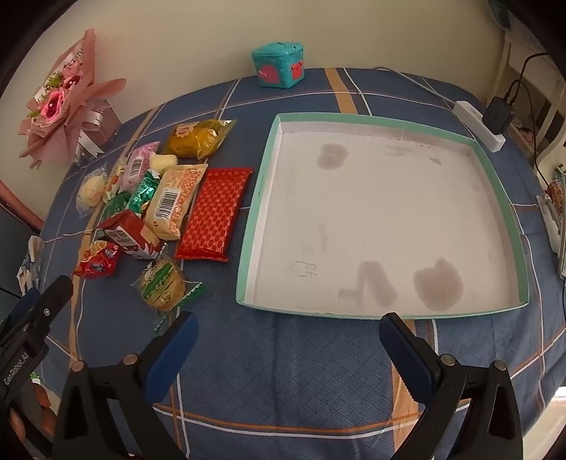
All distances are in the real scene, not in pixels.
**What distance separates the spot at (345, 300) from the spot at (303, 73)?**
420 millimetres.

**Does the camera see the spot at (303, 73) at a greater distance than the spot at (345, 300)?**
Yes.

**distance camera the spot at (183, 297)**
182 millimetres.

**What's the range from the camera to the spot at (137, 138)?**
344 millimetres.

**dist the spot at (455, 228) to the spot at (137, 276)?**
361 millimetres.

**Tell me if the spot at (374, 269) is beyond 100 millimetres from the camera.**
Yes.

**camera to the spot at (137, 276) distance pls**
211 millimetres.

